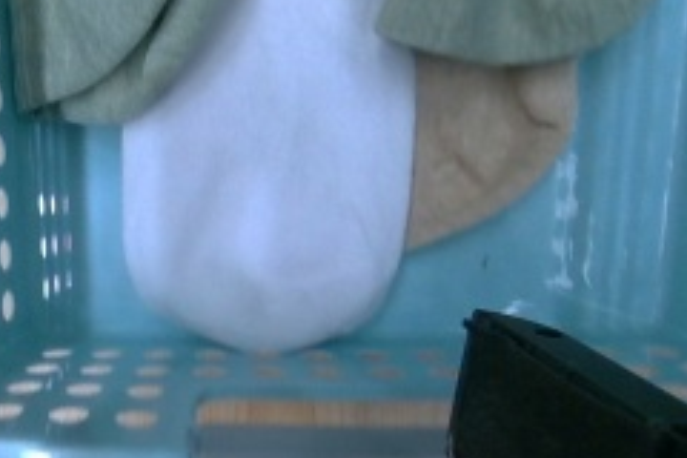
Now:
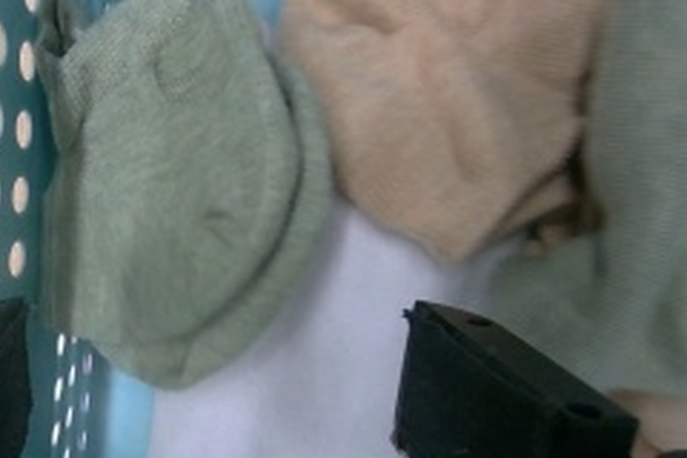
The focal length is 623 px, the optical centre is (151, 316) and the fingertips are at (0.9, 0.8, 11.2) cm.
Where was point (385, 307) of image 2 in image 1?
[305, 28]
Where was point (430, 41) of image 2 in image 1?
out of view
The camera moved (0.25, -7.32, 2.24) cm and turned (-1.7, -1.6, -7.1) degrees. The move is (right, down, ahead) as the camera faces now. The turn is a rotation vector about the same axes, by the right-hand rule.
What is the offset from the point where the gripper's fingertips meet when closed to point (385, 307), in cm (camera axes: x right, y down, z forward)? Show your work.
Match in image 1: (305, 28)
Lens distortion: small
Without the rotation = (305, 28) rotated by (1.7, 1.6, 7.1) degrees = (362, 26)
Disparity in y = 26 - 307 = -281 px
Pixels from centre = 26 - 316 = -290 px
Depth = (focal length * move down - pixels from centre * move ahead) / disparity = (623 * (-7.32) - (-290) * 2.24) / (-281) = (-4560.36 - (-649.6)) / (-281) = -3910.76 / (-281) = 13.9 cm
Right of the camera = (x - centre x) * depth / focal length = (385 - 151) * 13.9 / 623 = 5.2 cm
Down from the camera = (y - centre y) * depth / focal length = (307 - 316) * 13.9 / 623 = -0.2 cm
Offset = (right, down, depth) - fingertips = (5.2, -0.2, 13.9) - (0.9, 0.8, 11.2) = (4.3, -1.0, 2.7) cm
Between the fingers? no
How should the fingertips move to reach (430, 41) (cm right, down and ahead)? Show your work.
Match in image 1: out of view, so can't triangulate
Depth ≈ 13.3 cm
Right of the camera = (x - centre x) * depth / focal length = (430 - 151) * 13.3 / 623 = 6.0 cm
Down from the camera = (y - centre y) * depth / focal length = (41 - 316) * 13.3 / 623 = -5.9 cm
Offset = (right, down, depth) - fingertips = (6.0, -5.9, 13.3) - (0.9, 0.8, 11.2) = (5.1, -6.7, 2.1) cm
Between the fingers? no
